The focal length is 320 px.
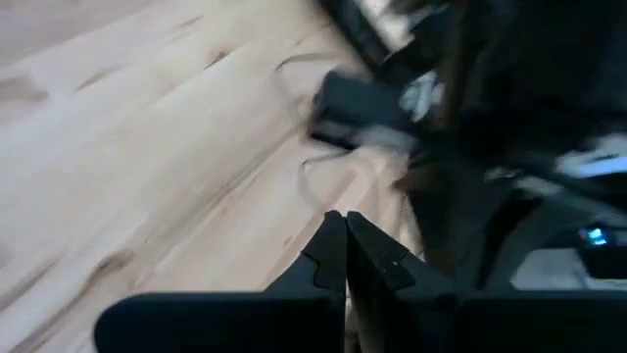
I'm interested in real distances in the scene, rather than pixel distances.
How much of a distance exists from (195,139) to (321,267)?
31.6cm

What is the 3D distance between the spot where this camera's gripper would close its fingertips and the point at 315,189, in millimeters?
307

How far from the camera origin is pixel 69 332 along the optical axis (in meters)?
0.253

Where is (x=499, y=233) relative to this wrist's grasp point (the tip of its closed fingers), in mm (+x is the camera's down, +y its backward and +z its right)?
(9, -38, 77)

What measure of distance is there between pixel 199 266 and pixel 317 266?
28.6 cm

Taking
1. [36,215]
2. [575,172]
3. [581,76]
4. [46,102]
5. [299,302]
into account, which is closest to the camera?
[299,302]

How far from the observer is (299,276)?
6.3cm

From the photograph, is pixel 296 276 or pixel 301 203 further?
pixel 301 203

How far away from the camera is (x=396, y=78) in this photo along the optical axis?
53.0 cm

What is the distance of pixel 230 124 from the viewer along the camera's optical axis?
37.5 cm

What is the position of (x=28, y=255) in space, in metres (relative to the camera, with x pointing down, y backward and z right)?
(0.065, -0.252, -0.227)

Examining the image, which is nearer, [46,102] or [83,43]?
[46,102]

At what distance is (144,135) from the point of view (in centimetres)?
32.1

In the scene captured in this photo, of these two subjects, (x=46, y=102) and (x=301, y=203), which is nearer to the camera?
(x=46, y=102)

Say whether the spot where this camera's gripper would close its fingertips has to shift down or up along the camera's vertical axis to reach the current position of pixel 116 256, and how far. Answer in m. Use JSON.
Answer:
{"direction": "down", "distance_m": 0.055}

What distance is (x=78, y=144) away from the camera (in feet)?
0.949

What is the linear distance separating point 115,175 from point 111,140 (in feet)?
0.113

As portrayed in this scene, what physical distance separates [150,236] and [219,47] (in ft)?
0.787

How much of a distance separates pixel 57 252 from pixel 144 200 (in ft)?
0.255

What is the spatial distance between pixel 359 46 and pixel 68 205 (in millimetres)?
448

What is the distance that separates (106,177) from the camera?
29.4cm

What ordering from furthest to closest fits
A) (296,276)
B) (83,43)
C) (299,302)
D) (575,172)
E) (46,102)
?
(83,43), (46,102), (575,172), (296,276), (299,302)

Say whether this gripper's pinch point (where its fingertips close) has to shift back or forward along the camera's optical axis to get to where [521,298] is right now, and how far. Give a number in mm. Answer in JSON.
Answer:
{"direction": "back", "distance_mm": 75}

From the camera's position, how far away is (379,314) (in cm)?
6.6

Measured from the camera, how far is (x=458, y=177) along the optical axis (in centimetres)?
15.1

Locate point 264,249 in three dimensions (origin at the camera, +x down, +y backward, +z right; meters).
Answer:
(0.084, -0.358, -0.055)

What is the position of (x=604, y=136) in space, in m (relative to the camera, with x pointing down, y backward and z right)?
(-0.015, -0.128, 0.120)
